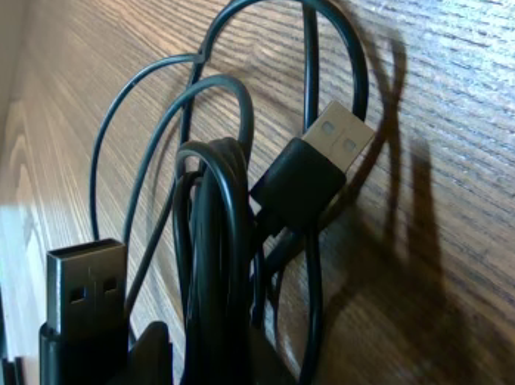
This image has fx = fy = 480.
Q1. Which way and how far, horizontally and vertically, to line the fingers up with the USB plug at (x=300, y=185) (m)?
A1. 0.020 m to the right and 0.025 m up should do it.

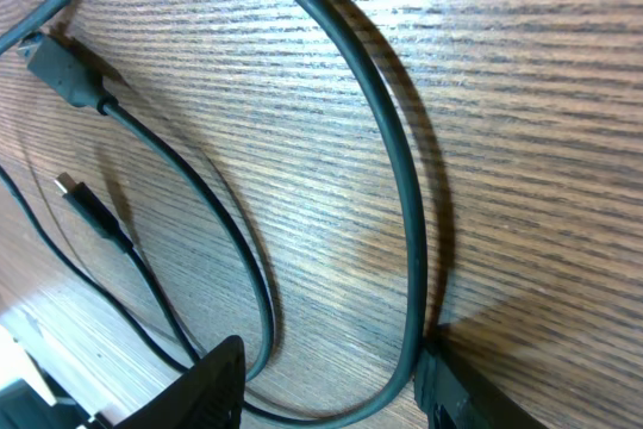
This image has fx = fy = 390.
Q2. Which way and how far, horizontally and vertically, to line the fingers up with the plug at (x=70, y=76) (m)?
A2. 0.087 m to the left and 0.060 m up should do it.

